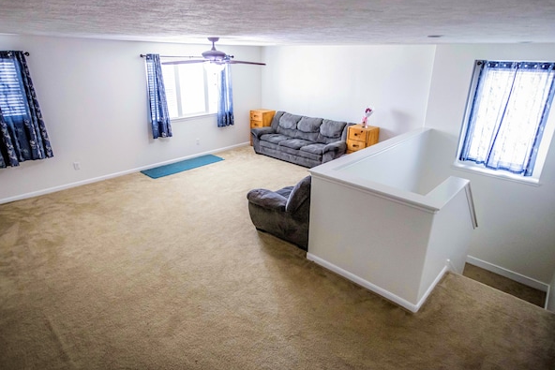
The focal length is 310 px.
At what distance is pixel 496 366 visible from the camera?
2.11 m

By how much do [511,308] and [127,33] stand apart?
4.24 metres

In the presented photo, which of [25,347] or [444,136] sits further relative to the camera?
[444,136]

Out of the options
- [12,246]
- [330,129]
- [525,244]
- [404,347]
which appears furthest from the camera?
[330,129]

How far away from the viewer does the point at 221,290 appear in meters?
2.83

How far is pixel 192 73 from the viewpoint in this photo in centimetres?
627

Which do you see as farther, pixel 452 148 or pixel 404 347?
pixel 452 148

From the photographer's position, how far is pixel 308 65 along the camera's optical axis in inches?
261

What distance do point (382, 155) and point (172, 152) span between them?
4.27 m

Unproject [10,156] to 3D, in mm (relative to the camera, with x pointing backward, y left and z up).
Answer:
(-4273, 3642, 386)

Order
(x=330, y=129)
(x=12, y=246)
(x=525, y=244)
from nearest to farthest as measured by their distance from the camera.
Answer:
1. (x=12, y=246)
2. (x=525, y=244)
3. (x=330, y=129)

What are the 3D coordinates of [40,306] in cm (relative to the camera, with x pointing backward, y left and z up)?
(-265, 200, -103)

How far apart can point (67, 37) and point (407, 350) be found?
5607 millimetres

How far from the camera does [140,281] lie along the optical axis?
295 centimetres

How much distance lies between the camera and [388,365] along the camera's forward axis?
2126 millimetres

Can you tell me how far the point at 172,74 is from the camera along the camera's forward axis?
5.89 m

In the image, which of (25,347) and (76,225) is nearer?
(25,347)

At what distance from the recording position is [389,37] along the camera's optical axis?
2.74m

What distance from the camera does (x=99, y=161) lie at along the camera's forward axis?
5.30 meters

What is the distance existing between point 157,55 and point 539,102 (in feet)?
19.3

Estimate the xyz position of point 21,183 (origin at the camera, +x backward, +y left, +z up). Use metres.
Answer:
(-4.61, 3.78, 0.03)

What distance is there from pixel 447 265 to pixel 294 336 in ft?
5.71

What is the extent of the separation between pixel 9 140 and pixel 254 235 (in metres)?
3.58
